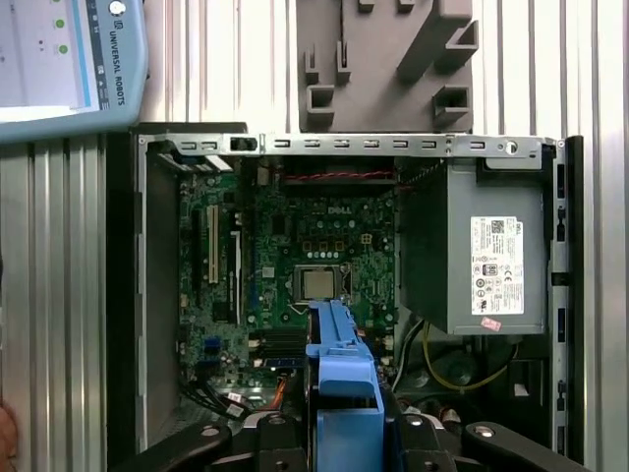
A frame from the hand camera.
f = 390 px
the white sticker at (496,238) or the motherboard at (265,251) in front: The white sticker
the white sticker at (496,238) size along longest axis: 7.7 centimeters
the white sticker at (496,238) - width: 4.2 centimeters
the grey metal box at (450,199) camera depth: 30.6 centimeters
